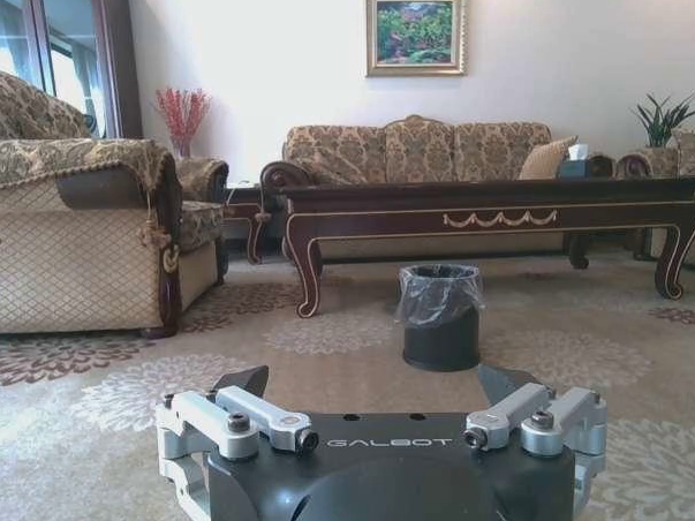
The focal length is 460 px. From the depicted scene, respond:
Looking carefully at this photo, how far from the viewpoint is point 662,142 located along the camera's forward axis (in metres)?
3.489

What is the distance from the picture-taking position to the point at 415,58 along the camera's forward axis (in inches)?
143.16

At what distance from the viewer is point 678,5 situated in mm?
3670

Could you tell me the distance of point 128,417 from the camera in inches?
40.53

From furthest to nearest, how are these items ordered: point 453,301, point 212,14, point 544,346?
point 212,14 → point 544,346 → point 453,301

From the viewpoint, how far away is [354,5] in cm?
355.0

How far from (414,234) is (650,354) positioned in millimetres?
847

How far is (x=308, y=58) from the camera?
11.806 ft

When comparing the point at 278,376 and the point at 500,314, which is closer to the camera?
the point at 278,376

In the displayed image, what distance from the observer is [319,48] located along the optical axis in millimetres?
3591

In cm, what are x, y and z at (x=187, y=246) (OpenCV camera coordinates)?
(-61.2, -5.4, 174.2)

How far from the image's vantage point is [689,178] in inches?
67.78

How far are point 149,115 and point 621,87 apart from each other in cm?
384.4

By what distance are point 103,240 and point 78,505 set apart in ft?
3.117

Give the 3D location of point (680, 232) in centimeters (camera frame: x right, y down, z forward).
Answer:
(135.7, -11.5, 182.5)

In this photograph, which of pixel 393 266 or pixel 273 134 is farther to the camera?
pixel 273 134

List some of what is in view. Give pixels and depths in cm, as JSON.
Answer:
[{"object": "table", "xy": [486, 218], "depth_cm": 176.9}, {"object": "bin", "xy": [442, 316], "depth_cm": 121.7}]

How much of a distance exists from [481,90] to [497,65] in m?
0.234
